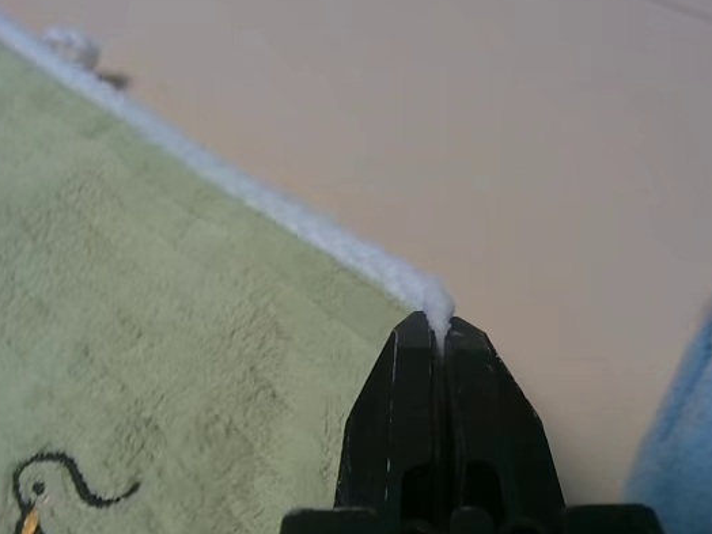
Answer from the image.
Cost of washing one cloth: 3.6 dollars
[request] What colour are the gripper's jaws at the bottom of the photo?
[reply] Black
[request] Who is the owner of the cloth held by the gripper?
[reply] The photo cannot tell.
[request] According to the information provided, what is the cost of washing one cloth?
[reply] 3.6 dollars
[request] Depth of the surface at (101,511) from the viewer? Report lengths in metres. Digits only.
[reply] 0.123
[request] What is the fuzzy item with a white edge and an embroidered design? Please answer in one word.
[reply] Towel
